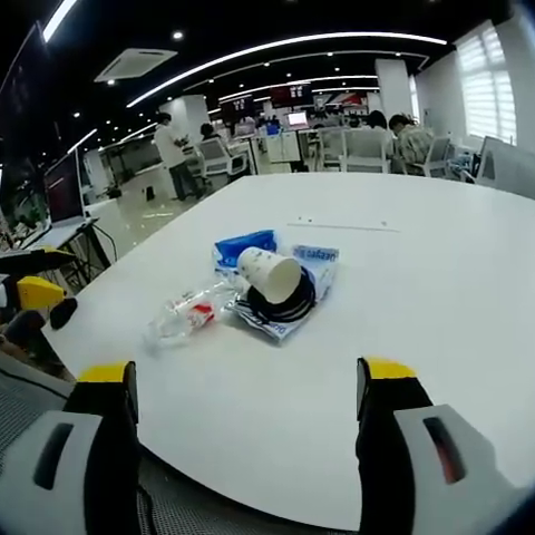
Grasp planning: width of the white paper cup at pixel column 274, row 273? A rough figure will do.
about 2 inches
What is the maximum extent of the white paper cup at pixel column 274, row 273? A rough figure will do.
about 4 inches
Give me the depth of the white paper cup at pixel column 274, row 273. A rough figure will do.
about 13 inches
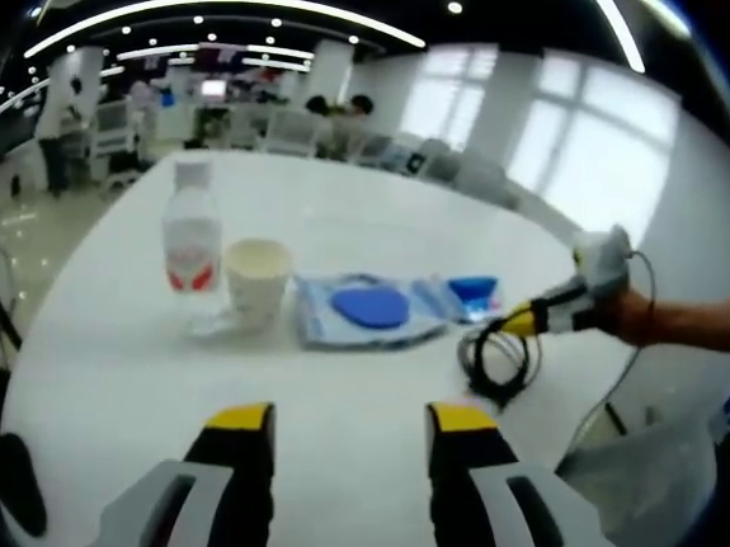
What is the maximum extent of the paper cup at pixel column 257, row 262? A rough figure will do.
about 4 inches
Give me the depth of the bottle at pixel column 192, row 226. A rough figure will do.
about 7 inches
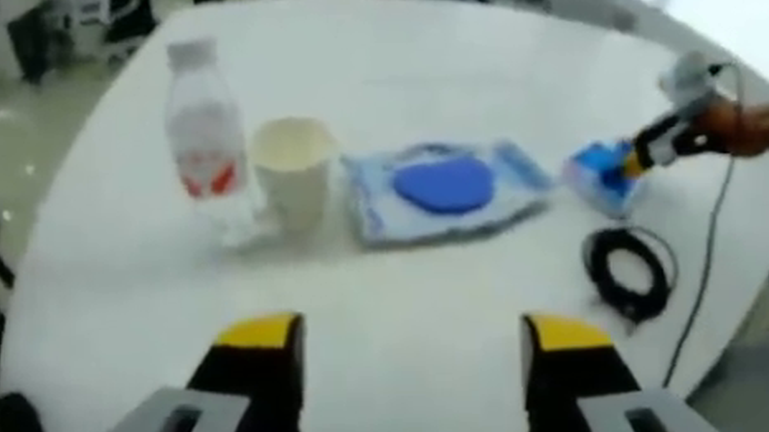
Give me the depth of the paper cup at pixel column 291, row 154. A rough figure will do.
about 10 inches
